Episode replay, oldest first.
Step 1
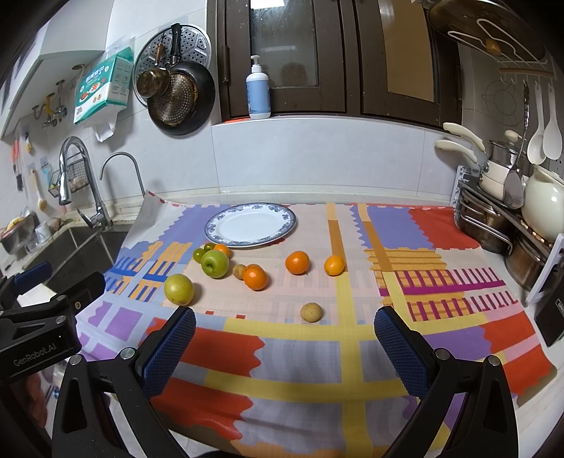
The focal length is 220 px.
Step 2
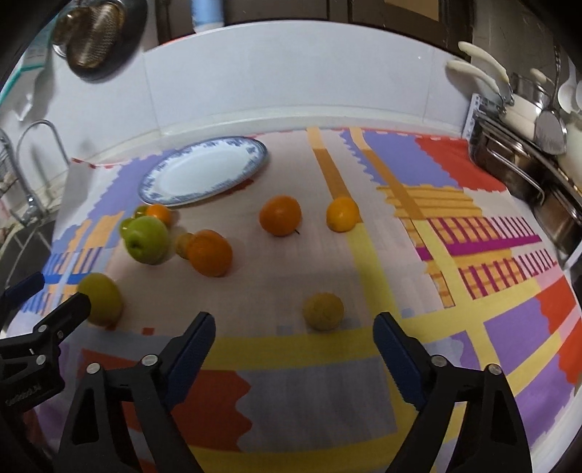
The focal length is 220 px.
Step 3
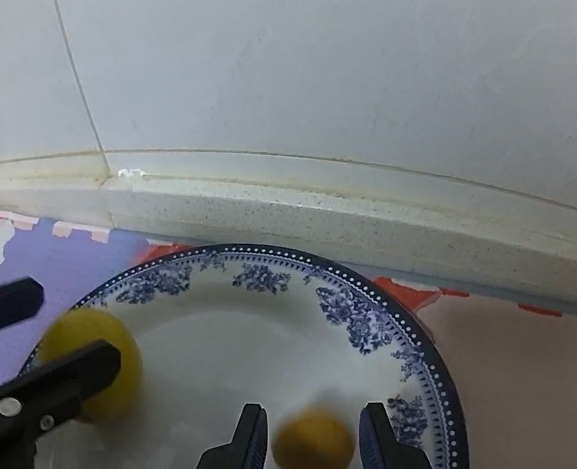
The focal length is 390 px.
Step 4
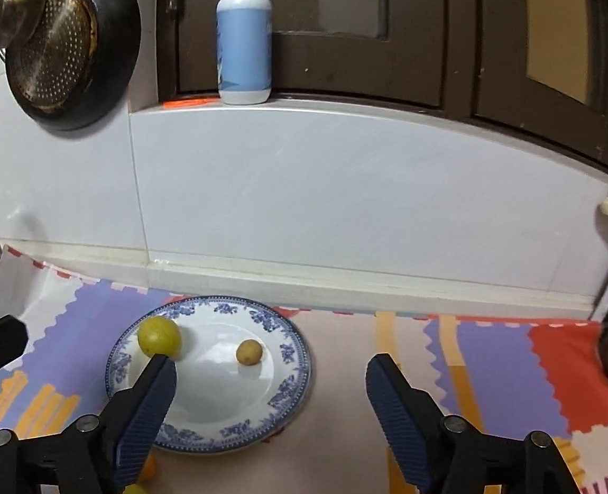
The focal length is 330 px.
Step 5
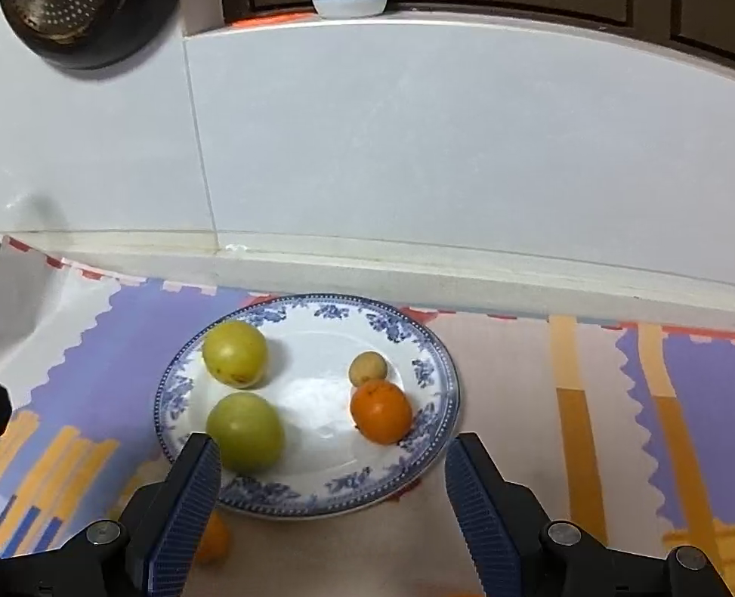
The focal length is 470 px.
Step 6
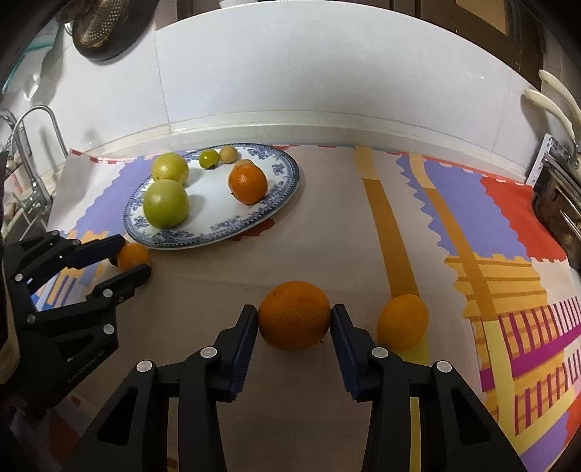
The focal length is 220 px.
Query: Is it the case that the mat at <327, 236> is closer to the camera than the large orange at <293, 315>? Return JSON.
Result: {"answer": false}
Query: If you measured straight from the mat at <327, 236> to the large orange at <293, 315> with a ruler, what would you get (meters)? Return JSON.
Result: {"answer_m": 0.106}
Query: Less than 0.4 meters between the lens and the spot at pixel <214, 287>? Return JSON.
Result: {"answer": true}
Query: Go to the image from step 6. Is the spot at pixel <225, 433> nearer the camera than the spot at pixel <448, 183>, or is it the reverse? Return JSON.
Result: {"answer": "spot at pixel <225, 433>"}
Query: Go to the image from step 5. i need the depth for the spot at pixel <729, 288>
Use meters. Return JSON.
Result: {"answer_m": 0.346}
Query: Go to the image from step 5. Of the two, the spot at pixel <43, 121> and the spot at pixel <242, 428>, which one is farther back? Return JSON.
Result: {"answer": "spot at pixel <43, 121>"}
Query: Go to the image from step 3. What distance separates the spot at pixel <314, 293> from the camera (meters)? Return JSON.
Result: {"answer_m": 0.192}
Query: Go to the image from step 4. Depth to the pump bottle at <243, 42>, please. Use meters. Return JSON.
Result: {"answer_m": 0.287}
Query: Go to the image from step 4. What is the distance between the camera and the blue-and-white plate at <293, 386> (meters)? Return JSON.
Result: {"answer_m": 0.295}
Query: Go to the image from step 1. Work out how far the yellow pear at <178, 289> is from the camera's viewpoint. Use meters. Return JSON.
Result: {"answer_m": 0.289}
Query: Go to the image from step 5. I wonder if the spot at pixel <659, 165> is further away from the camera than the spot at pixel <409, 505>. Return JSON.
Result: {"answer": true}
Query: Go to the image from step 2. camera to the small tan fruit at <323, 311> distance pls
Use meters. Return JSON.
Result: {"answer_m": 0.148}
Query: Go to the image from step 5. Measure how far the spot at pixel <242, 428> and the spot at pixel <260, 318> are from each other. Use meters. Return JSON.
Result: {"answer_m": 0.150}
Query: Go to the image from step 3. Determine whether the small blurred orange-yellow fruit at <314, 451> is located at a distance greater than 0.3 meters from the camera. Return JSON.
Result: {"answer": false}
